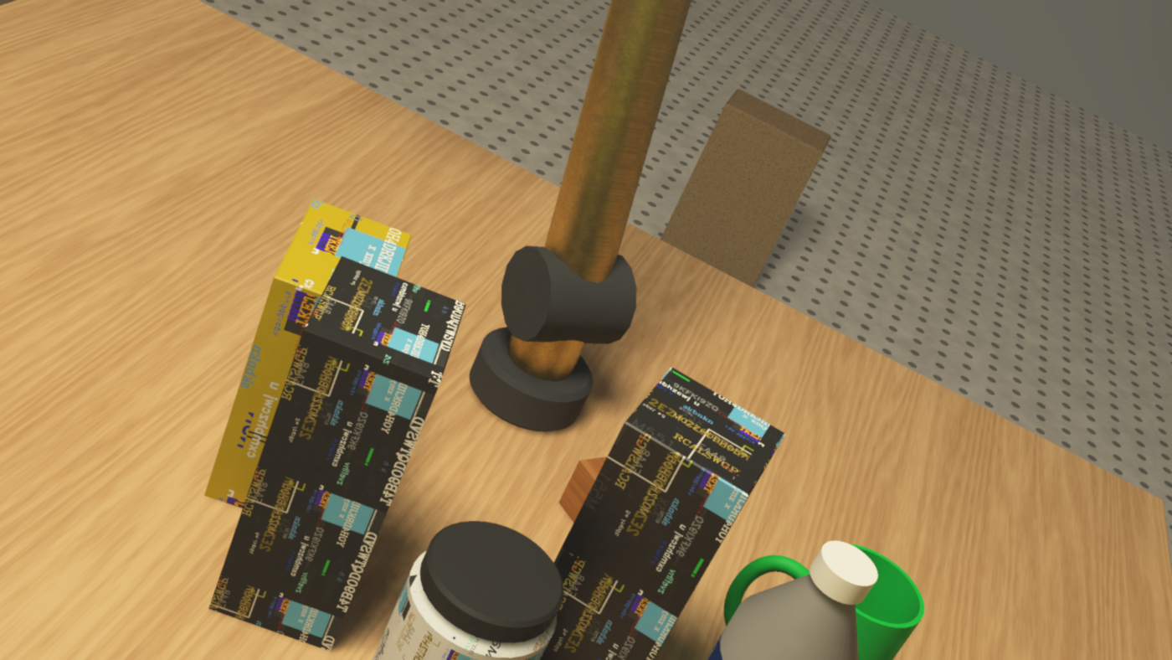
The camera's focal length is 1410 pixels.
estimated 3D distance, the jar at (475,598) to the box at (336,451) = 0.10m
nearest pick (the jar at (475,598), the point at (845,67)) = the jar at (475,598)
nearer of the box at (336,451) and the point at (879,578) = the box at (336,451)
